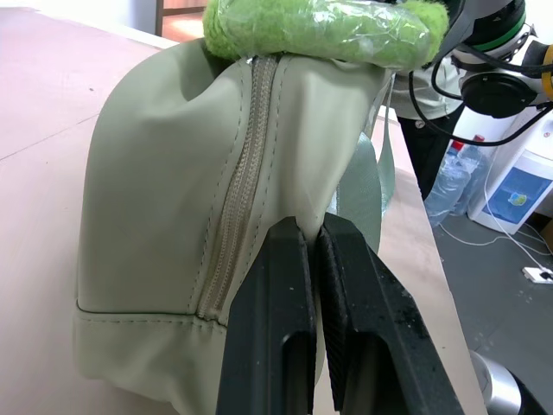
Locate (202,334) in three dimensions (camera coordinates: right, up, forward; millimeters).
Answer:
(-24, -41, 110)

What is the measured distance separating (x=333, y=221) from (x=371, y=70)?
1.98 inches

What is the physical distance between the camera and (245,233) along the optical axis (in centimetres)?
10.1

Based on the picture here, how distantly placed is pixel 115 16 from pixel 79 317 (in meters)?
1.044

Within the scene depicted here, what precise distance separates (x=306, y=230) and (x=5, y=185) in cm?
26.3

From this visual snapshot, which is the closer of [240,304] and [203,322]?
[240,304]

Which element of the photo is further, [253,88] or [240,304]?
[253,88]

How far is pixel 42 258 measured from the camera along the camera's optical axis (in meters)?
0.207

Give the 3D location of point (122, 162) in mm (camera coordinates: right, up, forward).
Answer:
(-45, 13, 99)

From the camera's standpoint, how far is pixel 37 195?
9.81 inches

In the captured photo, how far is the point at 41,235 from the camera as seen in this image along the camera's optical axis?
0.221 metres

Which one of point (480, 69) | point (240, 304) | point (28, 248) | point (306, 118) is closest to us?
point (240, 304)

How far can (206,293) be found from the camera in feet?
0.354

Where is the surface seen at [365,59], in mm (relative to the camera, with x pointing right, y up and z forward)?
(26, 45, 102)

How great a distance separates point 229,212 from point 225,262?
16 mm

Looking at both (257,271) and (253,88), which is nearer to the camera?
(257,271)

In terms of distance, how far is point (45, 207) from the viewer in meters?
0.242

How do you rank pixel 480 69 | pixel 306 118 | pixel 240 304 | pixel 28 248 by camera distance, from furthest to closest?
pixel 480 69, pixel 28 248, pixel 306 118, pixel 240 304

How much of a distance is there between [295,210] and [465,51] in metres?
0.307

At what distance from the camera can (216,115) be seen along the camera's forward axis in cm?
9.8

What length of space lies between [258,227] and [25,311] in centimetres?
15.8

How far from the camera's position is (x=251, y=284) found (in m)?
0.067

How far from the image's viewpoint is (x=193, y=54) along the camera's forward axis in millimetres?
119
